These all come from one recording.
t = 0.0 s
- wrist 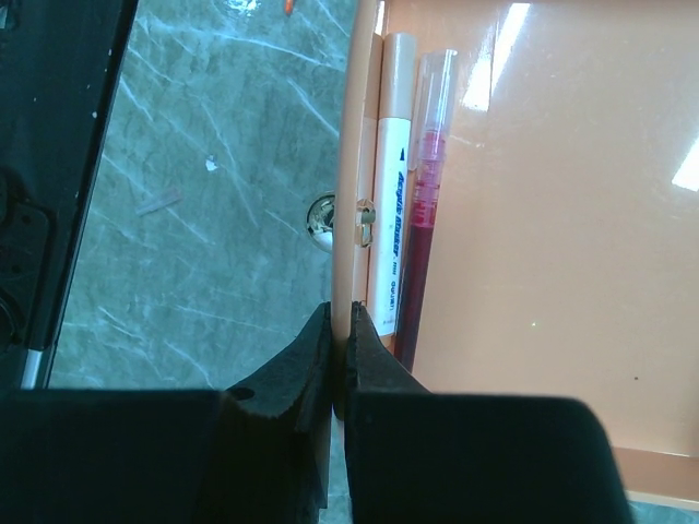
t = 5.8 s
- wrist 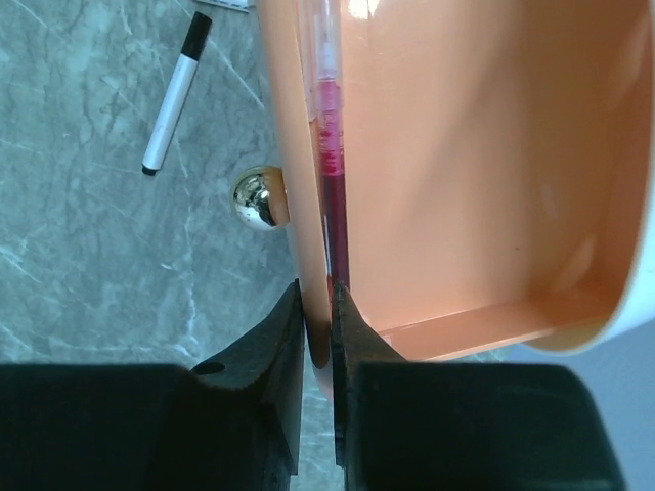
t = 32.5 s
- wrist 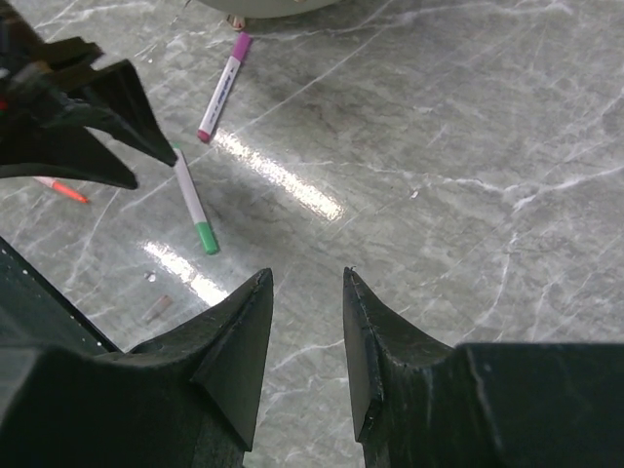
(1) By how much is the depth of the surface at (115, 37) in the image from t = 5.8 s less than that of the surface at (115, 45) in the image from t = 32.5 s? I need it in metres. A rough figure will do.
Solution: 0.17 m
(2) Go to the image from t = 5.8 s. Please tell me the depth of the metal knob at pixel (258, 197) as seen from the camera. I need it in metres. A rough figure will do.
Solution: Around 0.14 m
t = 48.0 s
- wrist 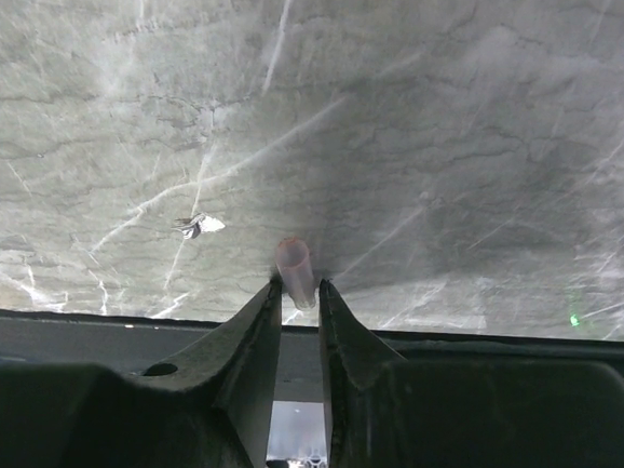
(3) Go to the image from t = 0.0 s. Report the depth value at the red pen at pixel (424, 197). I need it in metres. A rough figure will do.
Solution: Around 0.17 m
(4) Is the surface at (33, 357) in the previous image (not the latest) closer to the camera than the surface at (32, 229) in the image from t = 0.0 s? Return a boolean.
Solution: True
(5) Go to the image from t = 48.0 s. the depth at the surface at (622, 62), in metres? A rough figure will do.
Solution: Around 0.07 m
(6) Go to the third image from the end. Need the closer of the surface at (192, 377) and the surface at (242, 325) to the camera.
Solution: The surface at (192, 377)
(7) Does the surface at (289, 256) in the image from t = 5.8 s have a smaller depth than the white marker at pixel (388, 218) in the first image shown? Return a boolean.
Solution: False
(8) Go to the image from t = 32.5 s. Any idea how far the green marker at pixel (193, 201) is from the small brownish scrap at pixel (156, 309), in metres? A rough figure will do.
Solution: Around 0.11 m
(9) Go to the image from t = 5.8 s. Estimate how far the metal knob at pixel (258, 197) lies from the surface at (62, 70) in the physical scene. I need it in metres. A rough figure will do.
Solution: Around 0.23 m
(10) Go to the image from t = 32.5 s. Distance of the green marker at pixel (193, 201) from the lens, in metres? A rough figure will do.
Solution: Around 0.38 m
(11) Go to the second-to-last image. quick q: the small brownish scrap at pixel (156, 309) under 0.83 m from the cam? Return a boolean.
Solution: True
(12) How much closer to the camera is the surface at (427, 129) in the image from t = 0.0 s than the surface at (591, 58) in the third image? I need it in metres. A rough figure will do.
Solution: 0.17 m
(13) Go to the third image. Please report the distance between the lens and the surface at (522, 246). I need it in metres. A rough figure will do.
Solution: Around 0.32 m
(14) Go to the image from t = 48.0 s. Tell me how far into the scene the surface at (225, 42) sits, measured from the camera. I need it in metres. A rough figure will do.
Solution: Around 0.07 m
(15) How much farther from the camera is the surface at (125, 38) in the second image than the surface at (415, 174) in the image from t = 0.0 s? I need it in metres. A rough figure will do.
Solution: 0.10 m
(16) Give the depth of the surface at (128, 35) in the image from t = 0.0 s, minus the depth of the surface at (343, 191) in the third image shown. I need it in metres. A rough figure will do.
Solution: -0.08 m
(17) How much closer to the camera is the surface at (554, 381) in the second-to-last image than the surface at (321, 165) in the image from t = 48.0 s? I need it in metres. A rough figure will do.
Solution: 0.07 m
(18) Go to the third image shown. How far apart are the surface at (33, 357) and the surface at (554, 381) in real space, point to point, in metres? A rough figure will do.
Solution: Around 0.04 m
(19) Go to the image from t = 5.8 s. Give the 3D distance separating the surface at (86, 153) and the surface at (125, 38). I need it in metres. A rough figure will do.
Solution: Around 0.09 m
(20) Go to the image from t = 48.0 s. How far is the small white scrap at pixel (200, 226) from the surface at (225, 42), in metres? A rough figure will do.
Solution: Around 0.06 m
